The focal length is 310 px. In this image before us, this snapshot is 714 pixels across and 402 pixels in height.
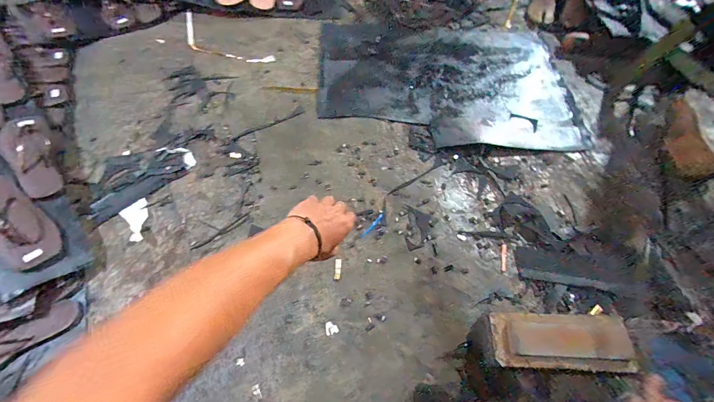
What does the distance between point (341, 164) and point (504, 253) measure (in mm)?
414

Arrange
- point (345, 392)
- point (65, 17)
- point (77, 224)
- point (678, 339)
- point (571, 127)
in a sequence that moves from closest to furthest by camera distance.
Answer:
1. point (345, 392)
2. point (678, 339)
3. point (77, 224)
4. point (571, 127)
5. point (65, 17)

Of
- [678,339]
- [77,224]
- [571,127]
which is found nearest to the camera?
[678,339]

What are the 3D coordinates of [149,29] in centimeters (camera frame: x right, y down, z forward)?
(-64.3, -53.2, 97.7)

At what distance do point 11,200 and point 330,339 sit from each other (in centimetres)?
69.5

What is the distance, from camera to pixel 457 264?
650mm

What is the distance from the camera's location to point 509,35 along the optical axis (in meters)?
0.949

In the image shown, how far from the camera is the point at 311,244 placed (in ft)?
1.184

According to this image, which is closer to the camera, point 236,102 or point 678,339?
point 678,339

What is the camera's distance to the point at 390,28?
3.079 feet

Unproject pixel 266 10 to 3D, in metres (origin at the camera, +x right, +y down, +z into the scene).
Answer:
(-0.288, -0.607, 1.002)

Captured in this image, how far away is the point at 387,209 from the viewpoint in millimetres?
700

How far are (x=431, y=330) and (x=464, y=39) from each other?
866 mm

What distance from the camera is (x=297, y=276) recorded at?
0.630 meters

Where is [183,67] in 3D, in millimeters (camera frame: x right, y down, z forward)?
(-500, -385, 906)

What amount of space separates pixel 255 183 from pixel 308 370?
41.6cm

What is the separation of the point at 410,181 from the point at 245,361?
0.496m

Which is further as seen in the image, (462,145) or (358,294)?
(462,145)

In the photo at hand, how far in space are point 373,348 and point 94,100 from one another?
3.097 ft

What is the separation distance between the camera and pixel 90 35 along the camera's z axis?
0.919 meters

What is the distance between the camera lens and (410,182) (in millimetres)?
741

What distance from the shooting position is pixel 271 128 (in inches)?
31.84

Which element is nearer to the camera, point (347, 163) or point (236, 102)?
point (347, 163)
